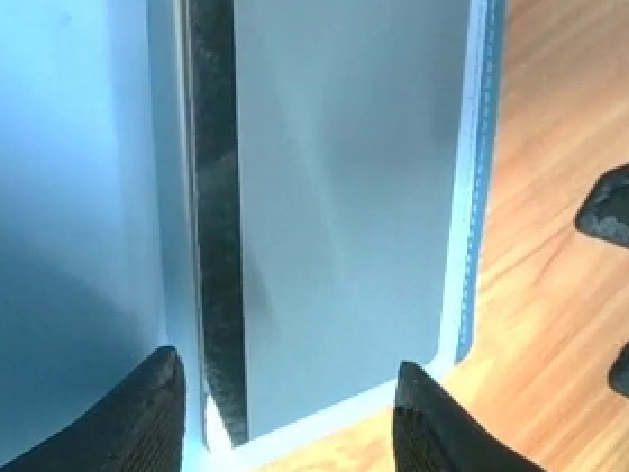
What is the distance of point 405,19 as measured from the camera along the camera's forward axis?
0.162 metres

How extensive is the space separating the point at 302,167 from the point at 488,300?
0.083 metres

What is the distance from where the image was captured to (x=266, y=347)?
0.166 metres

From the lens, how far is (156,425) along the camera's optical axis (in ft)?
0.386

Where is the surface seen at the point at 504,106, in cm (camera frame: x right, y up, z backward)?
(3.9, 2.7, -20.3)

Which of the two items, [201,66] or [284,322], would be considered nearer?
[201,66]

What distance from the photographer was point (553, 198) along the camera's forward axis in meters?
0.228

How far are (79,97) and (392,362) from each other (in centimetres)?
9.0

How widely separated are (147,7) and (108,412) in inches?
2.12

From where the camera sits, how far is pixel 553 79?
21.1 centimetres

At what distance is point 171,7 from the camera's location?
0.132 m

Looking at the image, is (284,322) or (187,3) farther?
(284,322)

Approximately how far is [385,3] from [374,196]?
3.3 cm

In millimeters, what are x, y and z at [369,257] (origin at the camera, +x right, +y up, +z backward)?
(10, -4, -176)

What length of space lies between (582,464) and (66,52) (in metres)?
0.220

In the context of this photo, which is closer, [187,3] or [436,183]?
[187,3]

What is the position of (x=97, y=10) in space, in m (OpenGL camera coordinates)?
(-0.028, 0.029, -0.122)

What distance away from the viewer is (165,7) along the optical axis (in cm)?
13.1

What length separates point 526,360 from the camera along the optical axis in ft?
0.805

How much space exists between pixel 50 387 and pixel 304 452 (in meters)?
0.077

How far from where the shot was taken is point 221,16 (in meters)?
0.137
